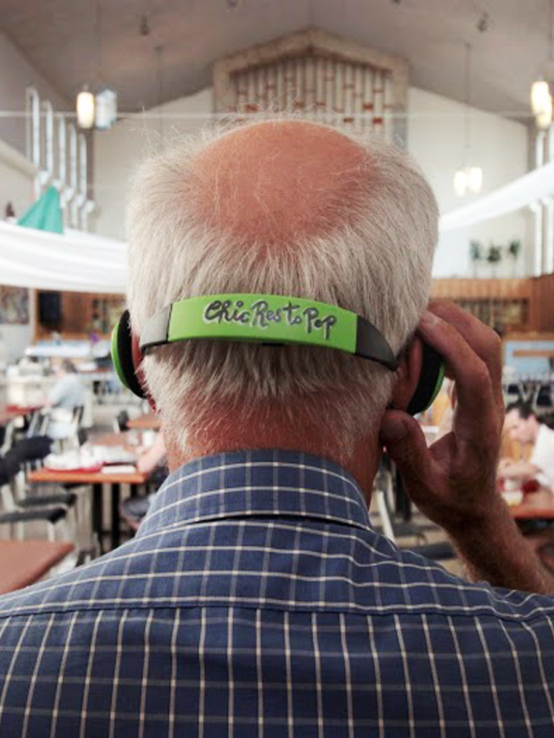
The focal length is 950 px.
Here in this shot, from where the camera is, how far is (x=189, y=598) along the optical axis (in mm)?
708

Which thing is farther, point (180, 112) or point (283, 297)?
point (180, 112)

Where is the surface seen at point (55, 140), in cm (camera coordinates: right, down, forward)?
(-458, -472, 1964)

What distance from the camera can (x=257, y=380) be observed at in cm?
81

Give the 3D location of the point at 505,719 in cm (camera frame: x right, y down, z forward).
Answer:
(17, 26, 69)

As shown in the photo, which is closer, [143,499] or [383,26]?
[143,499]

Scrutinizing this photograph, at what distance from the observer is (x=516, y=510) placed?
14.3ft

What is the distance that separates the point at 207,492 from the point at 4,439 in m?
7.93

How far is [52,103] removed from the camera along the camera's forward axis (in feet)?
61.2

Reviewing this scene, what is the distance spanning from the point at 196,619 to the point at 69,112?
66.1 ft

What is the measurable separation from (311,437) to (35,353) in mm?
15627

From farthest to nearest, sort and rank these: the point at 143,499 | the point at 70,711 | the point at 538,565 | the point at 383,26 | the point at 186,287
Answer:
1. the point at 383,26
2. the point at 143,499
3. the point at 538,565
4. the point at 186,287
5. the point at 70,711

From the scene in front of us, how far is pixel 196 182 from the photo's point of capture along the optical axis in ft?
2.80

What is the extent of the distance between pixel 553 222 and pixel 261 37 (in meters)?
7.27

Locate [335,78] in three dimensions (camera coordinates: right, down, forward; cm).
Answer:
(132, -653, 2138)

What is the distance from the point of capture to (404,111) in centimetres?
2138

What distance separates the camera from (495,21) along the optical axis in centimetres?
1557

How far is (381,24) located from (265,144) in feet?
62.1

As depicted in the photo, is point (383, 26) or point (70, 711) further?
point (383, 26)

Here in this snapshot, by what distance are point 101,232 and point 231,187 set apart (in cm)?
2240

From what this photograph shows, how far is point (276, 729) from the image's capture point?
0.67m

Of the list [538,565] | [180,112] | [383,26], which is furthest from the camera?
[180,112]

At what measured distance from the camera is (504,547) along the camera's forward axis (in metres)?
1.01
